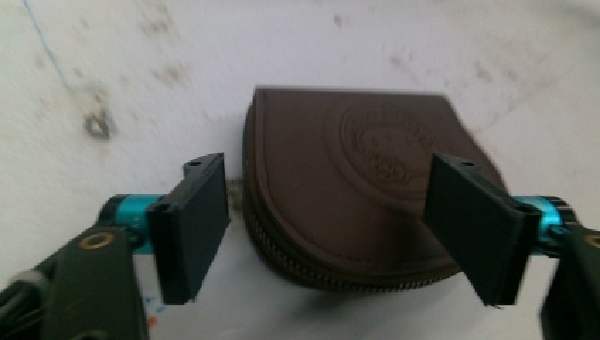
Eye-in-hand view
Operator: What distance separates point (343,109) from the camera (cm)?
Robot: 13.5 centimeters
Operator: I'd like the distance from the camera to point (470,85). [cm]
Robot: 21.8 centimeters
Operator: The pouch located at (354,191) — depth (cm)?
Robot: 10.3 centimeters
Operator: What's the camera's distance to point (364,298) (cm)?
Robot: 11.8 centimeters
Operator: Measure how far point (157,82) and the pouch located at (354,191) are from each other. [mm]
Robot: 111 millimeters
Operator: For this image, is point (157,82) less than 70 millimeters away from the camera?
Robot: No
